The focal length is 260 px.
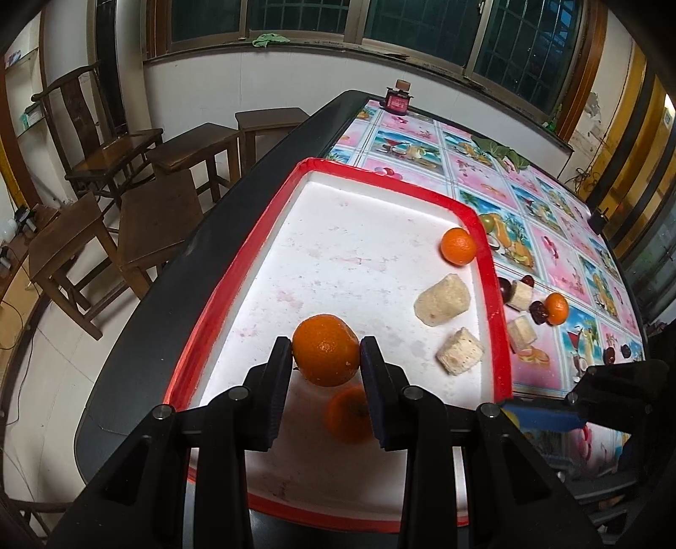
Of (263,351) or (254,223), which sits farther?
(254,223)

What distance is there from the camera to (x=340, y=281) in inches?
8.05

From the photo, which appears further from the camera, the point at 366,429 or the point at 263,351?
the point at 263,351

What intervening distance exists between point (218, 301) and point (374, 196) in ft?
0.67

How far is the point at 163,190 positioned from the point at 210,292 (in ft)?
2.33

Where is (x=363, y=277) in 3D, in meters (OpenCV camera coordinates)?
(0.031, 0.001, 0.210)

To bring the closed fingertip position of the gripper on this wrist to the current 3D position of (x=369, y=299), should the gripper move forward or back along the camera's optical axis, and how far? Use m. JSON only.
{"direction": "forward", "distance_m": 0.067}

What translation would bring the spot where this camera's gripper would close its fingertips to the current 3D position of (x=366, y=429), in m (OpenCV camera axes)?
(0.022, 0.045, -0.012)

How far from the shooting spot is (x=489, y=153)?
0.49 m

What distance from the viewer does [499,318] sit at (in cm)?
17.5

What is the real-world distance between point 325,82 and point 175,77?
3.250ft

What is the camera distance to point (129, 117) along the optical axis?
3.474 feet

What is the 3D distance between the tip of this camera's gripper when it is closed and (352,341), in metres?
0.02

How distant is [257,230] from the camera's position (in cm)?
19.3

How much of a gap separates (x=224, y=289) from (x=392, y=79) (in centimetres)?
137.5

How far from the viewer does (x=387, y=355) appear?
6.75 inches

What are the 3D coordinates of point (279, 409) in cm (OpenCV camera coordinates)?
(-1.6, 4.7, 8.3)

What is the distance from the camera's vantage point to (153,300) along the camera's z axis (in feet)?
0.57

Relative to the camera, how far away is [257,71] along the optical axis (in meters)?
1.08

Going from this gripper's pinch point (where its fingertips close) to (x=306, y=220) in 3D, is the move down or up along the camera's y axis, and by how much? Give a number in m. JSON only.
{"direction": "up", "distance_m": 0.089}

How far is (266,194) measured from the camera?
0.870 feet

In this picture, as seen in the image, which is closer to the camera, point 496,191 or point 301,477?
point 301,477

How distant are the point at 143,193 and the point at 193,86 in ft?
3.52

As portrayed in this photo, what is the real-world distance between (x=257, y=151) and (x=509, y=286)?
4.244 ft

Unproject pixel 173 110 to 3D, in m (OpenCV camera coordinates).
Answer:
(-1.034, -1.140, 1.289)

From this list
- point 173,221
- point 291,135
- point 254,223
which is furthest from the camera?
point 173,221

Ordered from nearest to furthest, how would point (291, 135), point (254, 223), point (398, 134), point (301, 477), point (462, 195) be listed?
point (301, 477) → point (254, 223) → point (462, 195) → point (291, 135) → point (398, 134)
